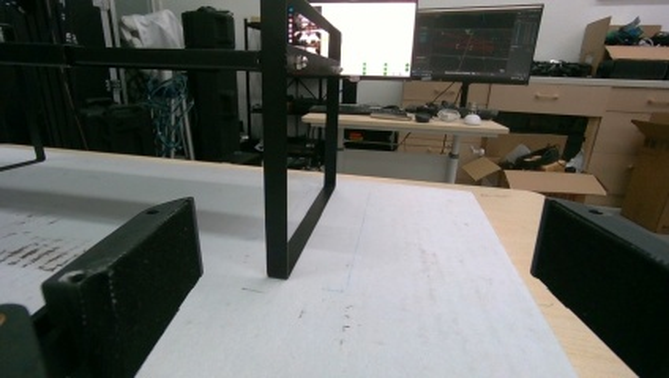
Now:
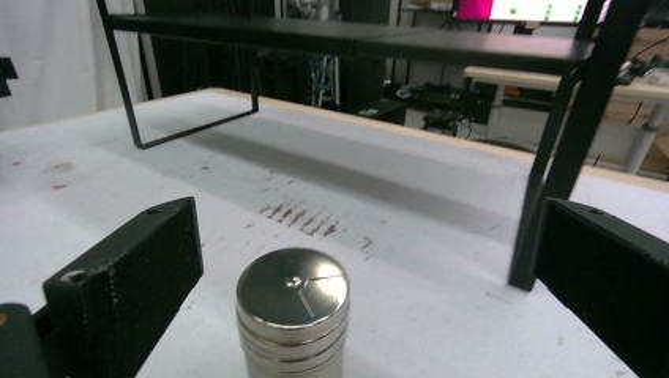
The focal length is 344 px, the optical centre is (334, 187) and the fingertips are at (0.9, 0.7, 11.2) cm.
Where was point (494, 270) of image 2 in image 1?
[260, 267]
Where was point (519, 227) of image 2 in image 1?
[298, 227]
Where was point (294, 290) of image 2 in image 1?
out of view
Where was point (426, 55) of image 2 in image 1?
[139, 58]
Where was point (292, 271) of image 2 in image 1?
out of view
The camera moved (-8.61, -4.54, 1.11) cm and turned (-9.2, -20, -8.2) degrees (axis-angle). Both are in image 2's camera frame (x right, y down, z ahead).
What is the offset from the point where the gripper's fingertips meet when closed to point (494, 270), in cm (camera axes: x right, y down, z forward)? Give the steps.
In image 1: (260, 267)
Lens distortion: small
With the camera's turn undone = (260, 267) rotated by (9.2, 20, 8.2) degrees = (375, 207)
Shift in x = 375 - 494 = -119 px
Pixels from centre = 375 - 334 = 41 px
Depth = (focal length × move right - pixels from centre × move ahead) / shift = (344 × (-8.61) - 41 × 1.11) / (-119) = (-2961.84 - 45.51) / (-119) = -3007.35 / (-119) = 25.3 cm
Right of the camera = (x - centre x) × depth / focal length = (494 - 334) × 25.3 / 344 = 11.8 cm
Down from the camera = (y - centre y) × depth / focal length = (270 - 187) × 25.3 / 344 = 6.1 cm
Offset = (right, down, depth) - fingertips = (11.8, 6.1, 25.3) - (0.9, 0.7, 11.2) = (10.9, 5.4, 14.1) cm
Between the fingers? no
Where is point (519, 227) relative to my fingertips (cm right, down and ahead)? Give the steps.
In image 1: (298, 227)
Lens distortion: small
With the camera's turn undone = (298, 227) rotated by (9.2, 20, 8.2) degrees = (418, 175)
Shift in x = 418 - 519 = -101 px
Pixels from centre = 418 - 334 = 84 px
Depth = (focal length × move right - pixels from centre × move ahead) / shift = (344 × (-8.61) - 84 × 1.11) / (-101) = (-2961.84 - 93.24) / (-101) = -3055.08 / (-101) = 30.2 cm
Right of the camera ≈ 16.4 cm
Down from the camera ≈ 3.5 cm
Offset = (right, down, depth) - fingertips = (16.4, 3.5, 30.2) - (0.9, 0.7, 11.2) = (15.5, 2.8, 19.0) cm
Between the fingers? no
